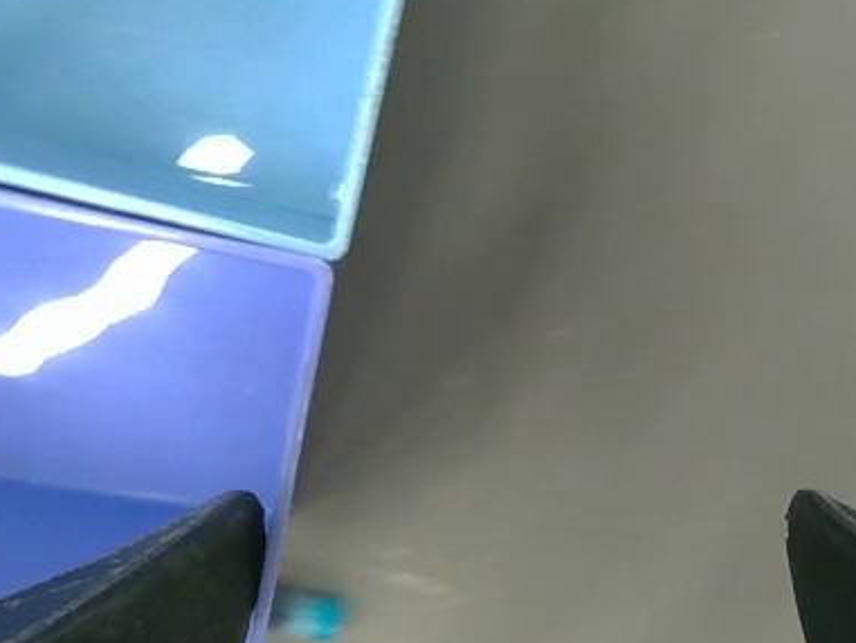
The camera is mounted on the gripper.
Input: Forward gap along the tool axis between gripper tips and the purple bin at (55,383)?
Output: Approx. 39 millimetres.
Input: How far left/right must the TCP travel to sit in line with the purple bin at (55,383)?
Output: 100 millimetres to the left.
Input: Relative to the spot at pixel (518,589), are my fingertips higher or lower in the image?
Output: Higher.
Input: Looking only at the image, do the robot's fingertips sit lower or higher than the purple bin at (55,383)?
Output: Lower.
